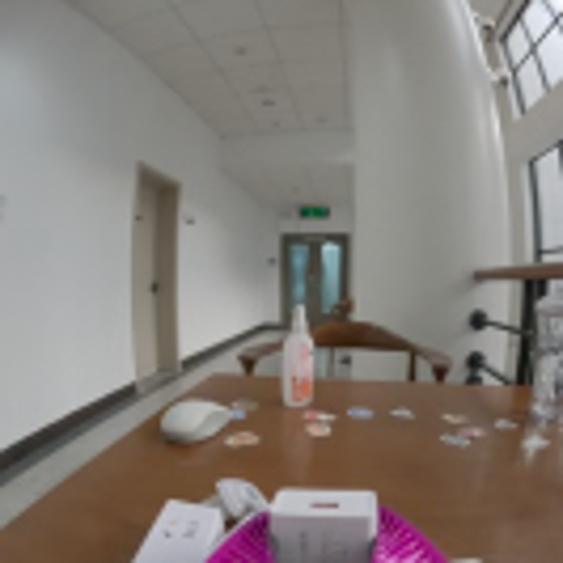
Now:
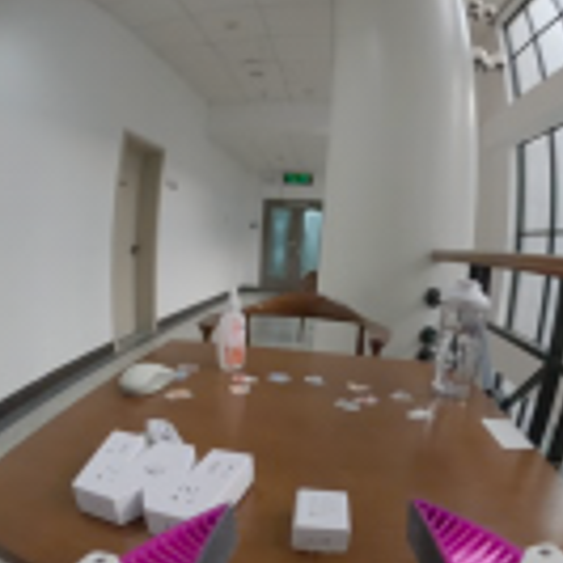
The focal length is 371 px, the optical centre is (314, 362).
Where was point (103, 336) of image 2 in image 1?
[125, 377]
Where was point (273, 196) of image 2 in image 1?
[290, 231]
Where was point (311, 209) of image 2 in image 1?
[328, 243]
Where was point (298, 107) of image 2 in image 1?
[311, 138]
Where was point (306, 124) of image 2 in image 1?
[321, 155]
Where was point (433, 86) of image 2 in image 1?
[457, 100]
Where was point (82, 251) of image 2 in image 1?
[100, 288]
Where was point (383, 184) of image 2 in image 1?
[417, 203]
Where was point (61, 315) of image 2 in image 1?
[80, 354]
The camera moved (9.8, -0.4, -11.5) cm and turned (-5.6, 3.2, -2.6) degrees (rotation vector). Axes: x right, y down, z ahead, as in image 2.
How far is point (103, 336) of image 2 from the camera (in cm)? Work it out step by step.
Match in image 1: (125, 377)
Lens distortion: too large to triangulate
Depth: about 288.1 cm
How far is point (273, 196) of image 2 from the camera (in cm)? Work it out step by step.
Match in image 1: (290, 231)
Lens distortion: too large to triangulate
Depth: about 697.2 cm
